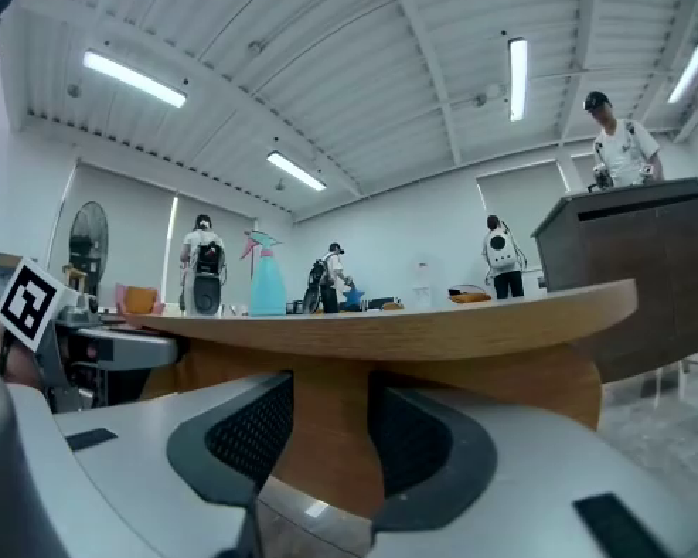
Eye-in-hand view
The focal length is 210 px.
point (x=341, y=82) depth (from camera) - 1815 millimeters
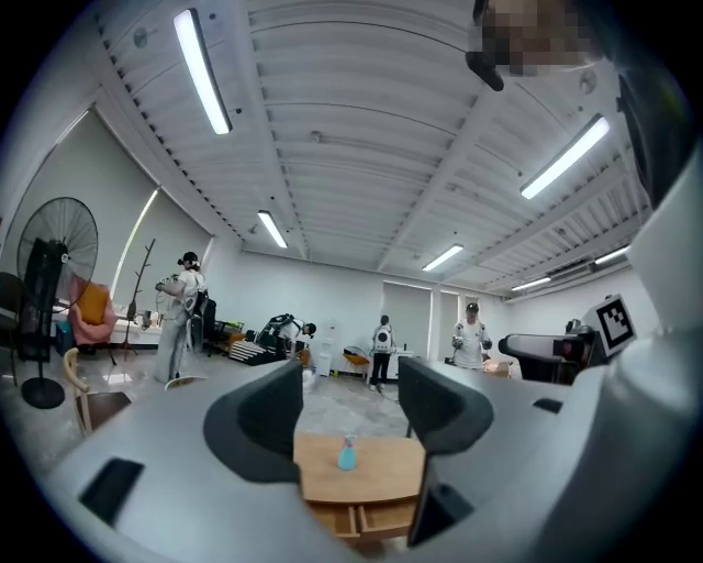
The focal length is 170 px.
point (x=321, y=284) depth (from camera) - 4101 millimeters
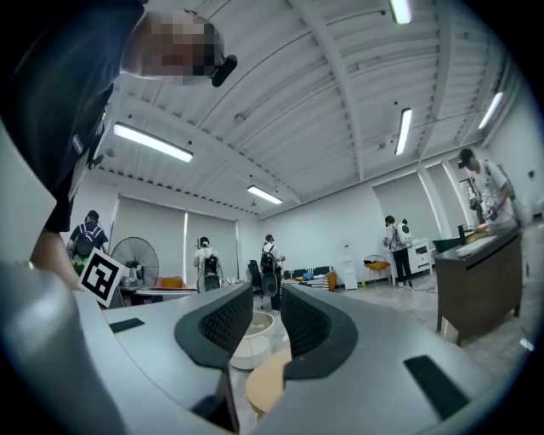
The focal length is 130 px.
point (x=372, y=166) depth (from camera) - 2639 millimeters
